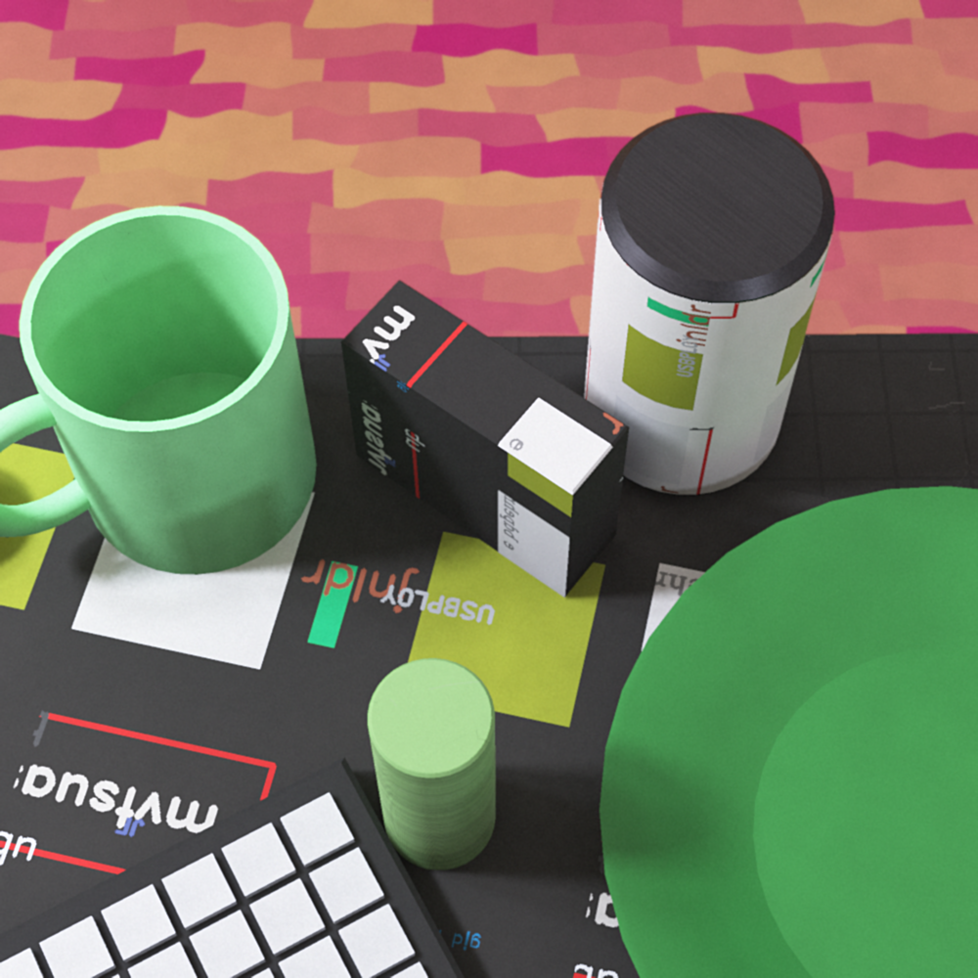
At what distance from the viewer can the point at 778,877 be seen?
1.809ft

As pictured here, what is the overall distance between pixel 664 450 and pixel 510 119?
39.17 inches

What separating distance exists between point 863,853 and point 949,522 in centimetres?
10.9

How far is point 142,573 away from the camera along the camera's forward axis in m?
0.603

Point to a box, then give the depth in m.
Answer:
[484,436], 0.545 m

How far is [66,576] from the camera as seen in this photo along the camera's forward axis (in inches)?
23.74

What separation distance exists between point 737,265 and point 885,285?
3.225 feet

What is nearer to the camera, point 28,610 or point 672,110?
point 28,610

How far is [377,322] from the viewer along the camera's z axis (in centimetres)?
56.2

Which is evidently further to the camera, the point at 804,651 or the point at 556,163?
the point at 556,163

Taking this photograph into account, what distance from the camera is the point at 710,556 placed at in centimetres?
60.5

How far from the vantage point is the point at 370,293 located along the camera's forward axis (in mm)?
1457

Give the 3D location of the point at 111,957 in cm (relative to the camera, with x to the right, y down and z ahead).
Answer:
(-10.7, 13.4, 53.1)

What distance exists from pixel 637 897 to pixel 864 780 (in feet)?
0.276

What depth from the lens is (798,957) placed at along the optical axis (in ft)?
1.773

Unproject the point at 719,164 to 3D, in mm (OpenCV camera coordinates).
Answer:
(65, -92, 528)

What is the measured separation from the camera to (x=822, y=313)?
144.7cm

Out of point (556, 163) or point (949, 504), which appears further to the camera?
point (556, 163)
